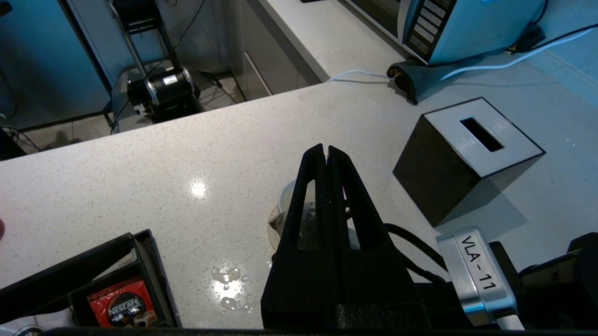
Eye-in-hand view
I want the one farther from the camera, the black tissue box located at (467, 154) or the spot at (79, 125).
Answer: the spot at (79, 125)
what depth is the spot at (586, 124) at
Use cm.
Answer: roughly 74.6cm
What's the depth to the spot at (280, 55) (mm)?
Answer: roughly 1058mm
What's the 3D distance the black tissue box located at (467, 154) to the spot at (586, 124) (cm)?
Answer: roughly 58.1cm
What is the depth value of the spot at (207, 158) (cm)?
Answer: roughly 58.4cm
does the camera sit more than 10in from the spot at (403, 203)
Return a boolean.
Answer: true
